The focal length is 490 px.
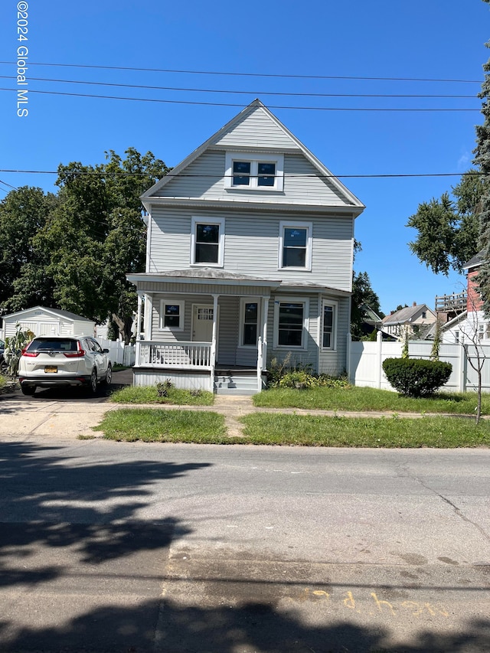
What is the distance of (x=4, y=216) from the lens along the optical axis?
44938mm

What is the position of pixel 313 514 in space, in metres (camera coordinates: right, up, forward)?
(0.74, -2.03, 5.35)

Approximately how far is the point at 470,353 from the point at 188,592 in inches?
597

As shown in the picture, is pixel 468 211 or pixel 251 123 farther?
pixel 468 211

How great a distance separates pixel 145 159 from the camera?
117 feet

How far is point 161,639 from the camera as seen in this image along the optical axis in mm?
3057

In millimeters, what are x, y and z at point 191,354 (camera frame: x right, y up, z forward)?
(-1785, -911, 16344)

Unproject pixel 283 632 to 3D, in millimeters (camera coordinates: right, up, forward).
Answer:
(247, -1954, 3154)

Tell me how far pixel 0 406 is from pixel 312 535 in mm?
10402

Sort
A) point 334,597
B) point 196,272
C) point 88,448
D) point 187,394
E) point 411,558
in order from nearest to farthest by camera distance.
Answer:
1. point 334,597
2. point 411,558
3. point 88,448
4. point 187,394
5. point 196,272

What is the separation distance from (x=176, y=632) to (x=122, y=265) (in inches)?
1218

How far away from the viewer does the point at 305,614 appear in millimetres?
3371

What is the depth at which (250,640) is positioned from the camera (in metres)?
3.07

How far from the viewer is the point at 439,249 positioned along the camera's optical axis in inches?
1730

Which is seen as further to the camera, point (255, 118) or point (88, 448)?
point (255, 118)

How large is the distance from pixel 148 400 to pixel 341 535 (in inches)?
372

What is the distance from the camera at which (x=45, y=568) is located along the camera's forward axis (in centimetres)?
393

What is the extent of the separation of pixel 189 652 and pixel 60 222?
33748mm

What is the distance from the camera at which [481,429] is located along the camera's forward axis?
34.7 ft

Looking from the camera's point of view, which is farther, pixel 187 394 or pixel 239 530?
pixel 187 394

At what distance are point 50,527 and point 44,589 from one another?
127 centimetres

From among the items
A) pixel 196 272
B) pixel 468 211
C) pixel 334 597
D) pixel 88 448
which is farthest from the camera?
pixel 468 211

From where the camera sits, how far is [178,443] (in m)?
9.17
